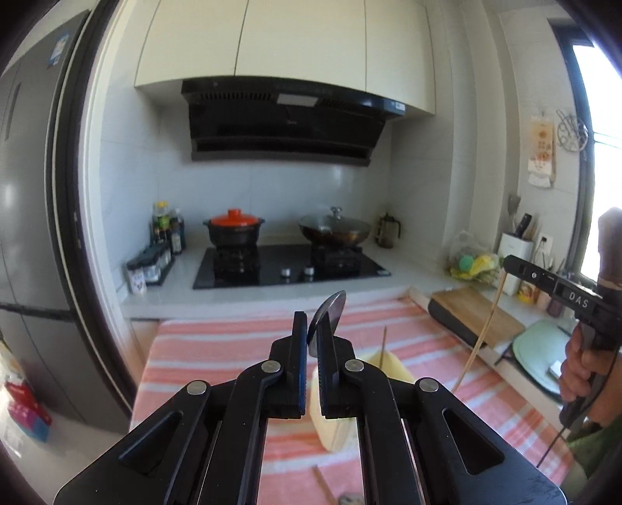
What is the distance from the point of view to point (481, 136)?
2.648 ft

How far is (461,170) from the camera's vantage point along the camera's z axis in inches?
34.02

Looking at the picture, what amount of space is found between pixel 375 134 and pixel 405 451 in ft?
4.010

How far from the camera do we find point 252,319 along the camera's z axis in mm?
695

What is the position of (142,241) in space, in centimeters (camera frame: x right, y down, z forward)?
(-67.8, -6.4, 80.8)

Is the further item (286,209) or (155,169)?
(286,209)

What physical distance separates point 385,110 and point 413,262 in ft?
2.350

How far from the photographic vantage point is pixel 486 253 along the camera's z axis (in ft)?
2.642

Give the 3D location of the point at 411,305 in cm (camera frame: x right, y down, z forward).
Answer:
(37.7, 17.9, 81.6)

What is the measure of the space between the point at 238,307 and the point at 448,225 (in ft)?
3.013

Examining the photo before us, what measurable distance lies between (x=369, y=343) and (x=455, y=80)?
114.7cm

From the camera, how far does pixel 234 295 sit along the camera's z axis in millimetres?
725

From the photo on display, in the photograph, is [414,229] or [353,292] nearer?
[353,292]

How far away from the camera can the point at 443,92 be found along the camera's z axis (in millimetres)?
776

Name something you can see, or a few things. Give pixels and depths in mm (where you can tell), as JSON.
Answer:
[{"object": "loose chopstick", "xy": [323, 482]}, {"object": "metal spoon", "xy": [336, 304], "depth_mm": 130}, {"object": "red-lidded pot", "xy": [233, 229], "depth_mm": 847}, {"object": "holder", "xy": [383, 367]}, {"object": "wok", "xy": [334, 229], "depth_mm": 916}, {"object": "pink striped cloth", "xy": [218, 350], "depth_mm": 552}]

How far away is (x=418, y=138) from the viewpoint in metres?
1.018

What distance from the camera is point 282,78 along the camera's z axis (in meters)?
0.676

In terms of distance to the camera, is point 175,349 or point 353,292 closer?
point 175,349
